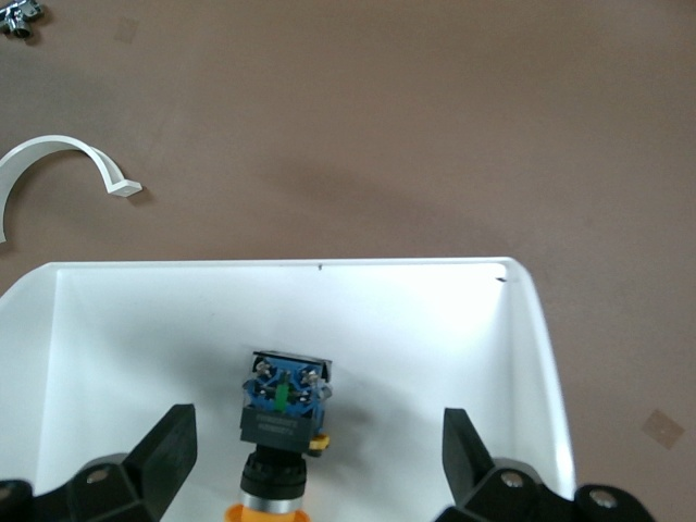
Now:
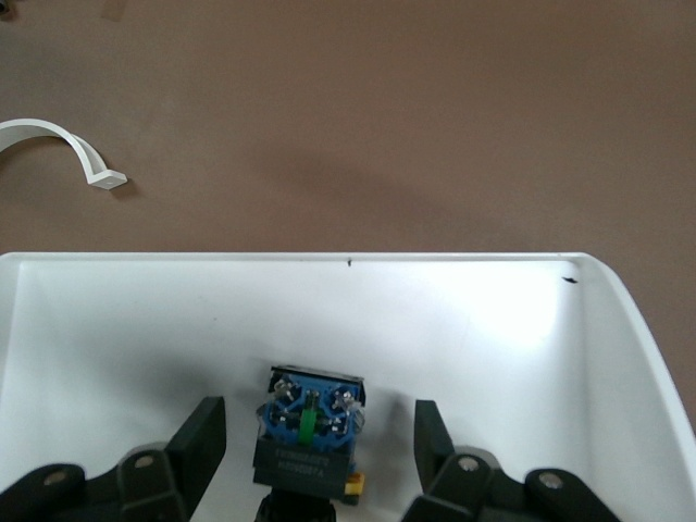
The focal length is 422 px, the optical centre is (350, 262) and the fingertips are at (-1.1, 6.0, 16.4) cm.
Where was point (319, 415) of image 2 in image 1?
[290, 388]
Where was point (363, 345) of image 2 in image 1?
[332, 334]
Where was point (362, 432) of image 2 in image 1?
[328, 402]
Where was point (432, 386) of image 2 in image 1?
[387, 367]
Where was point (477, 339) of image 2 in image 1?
[425, 329]
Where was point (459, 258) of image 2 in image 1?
[411, 262]
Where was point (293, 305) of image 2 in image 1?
[275, 302]
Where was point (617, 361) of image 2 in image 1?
[531, 346]
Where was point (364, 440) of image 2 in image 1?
[331, 409]
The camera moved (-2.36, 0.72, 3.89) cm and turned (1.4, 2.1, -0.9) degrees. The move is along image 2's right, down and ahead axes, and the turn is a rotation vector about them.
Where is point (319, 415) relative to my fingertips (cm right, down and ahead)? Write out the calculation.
In image 1: (290, 388)
Lens distortion: small
Without the rotation = (290, 388) rotated by (-1.4, -2.1, 0.9) degrees = (272, 399)
Parallax in x = 272 - 319 = -47 px
Pixels from centre = 272 - 350 = -78 px
Depth = (focal length × move right - pixels from centre × move ahead) / parallax = (422 × (-2.36) - (-78) × 3.89) / (-47) = (-995.92 - (-303.42)) / (-47) = -692.5 / (-47) = 14.7 cm
Right of the camera = (x - centre x) × depth / focal length = (319 - 350) × 14.7 / 422 = -1.1 cm
Down from the camera = (y - centre y) × depth / focal length = (415 - 262) × 14.7 / 422 = 5.3 cm
From the fingertips = (right, down, depth) - fingertips = (-1.1, 5.3, 14.7) - (-1.1, 6.0, 16.4) = (0.0, -0.7, -1.7) cm
If I closed now, would that point be between the fingertips? yes
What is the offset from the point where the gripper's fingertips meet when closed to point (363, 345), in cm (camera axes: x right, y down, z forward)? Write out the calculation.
In image 1: (332, 334)
Lens distortion: small
Without the rotation = (332, 334) rotated by (-1.4, -2.1, 0.9) degrees = (315, 344)
Parallax in x = 315 - 363 = -48 px
Pixels from centre = 315 - 350 = -35 px
Depth = (focal length × move right - pixels from centre × move ahead) / parallax = (422 × (-2.36) - (-35) × 3.89) / (-48) = (-995.92 - (-136.15)) / (-48) = -859.77 / (-48) = 17.9 cm
Right of the camera = (x - centre x) × depth / focal length = (363 - 350) × 17.9 / 422 = 0.6 cm
Down from the camera = (y - centre y) × depth / focal length = (345 - 262) × 17.9 / 422 = 3.5 cm
From the fingertips = (right, down, depth) - fingertips = (0.6, 3.5, 17.9) - (-1.1, 6.0, 16.4) = (1.7, -2.5, 1.5) cm
If I closed now, would that point be between the fingertips? no
